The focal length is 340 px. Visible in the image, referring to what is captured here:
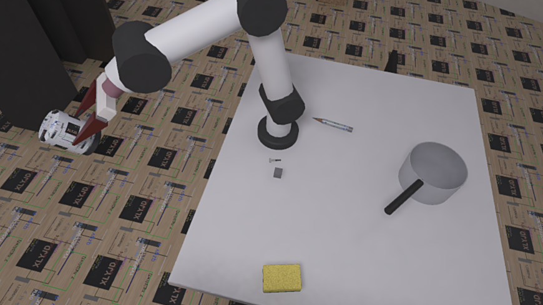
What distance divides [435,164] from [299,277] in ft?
1.937

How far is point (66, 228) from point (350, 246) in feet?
5.395

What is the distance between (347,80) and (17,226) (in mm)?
1888

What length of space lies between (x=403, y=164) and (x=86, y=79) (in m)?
2.401

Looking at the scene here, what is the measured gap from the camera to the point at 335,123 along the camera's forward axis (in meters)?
1.158

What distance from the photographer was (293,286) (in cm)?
82.9

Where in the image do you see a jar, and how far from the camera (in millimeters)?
(65, 133), 773 millimeters

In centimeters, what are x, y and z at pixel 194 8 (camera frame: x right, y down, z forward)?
(-15.7, -29.4, 69.7)

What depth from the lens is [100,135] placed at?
2.744ft

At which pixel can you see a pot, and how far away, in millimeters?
(434, 171), 1080 millimeters

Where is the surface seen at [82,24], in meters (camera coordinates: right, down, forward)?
(-1.326, -0.899, 2.407)

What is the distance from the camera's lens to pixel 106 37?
8.036 ft

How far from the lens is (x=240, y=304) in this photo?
5.548ft

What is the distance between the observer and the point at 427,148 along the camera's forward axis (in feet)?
3.460

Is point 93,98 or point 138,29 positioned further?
point 93,98

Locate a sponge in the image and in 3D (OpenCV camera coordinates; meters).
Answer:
(281, 278), at (0.026, 0.311, 0.838)

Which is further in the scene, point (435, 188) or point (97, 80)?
point (435, 188)

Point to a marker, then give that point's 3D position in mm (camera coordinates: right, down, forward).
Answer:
(334, 125), at (217, -93, 1158)

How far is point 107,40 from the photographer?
247.2 centimetres

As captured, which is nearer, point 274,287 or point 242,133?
point 274,287

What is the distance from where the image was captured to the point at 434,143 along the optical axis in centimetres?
103.4
